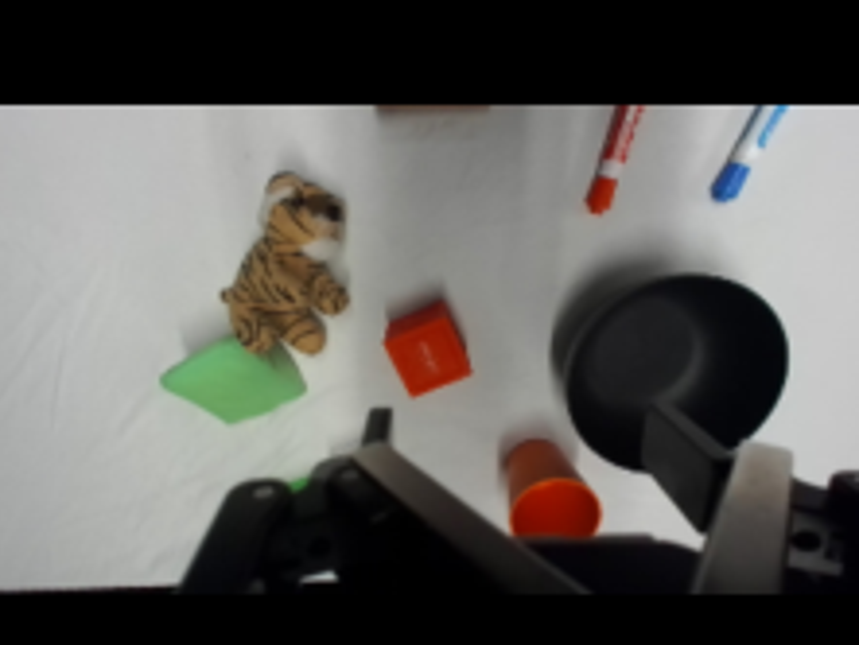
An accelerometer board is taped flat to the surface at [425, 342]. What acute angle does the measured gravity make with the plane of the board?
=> roughly 88 degrees
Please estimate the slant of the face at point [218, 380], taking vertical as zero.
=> roughly 56 degrees
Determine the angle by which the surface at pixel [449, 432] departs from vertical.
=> roughly 90 degrees
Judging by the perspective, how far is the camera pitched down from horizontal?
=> roughly 74 degrees
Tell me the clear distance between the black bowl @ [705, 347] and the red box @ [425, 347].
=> roughly 3.0 inches
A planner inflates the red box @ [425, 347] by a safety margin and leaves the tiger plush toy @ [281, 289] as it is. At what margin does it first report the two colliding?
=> roughly 1.5 inches
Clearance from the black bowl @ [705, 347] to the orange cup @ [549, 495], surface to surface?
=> roughly 0.8 inches
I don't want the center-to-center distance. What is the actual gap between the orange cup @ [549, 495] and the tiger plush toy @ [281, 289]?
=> roughly 7.9 inches
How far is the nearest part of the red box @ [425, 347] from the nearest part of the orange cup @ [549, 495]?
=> roughly 4.0 inches
